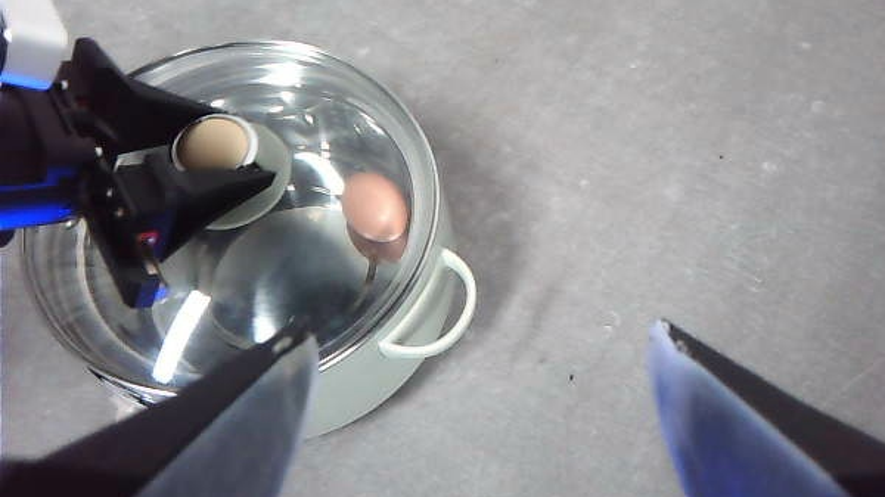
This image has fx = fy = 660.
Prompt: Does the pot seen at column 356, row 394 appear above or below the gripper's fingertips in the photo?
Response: below

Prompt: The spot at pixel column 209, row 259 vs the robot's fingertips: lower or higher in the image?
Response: higher

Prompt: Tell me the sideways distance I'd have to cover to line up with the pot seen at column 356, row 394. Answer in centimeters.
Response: 7.8 cm to the left

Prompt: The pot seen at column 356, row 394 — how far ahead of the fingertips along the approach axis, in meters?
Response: 0.228 m

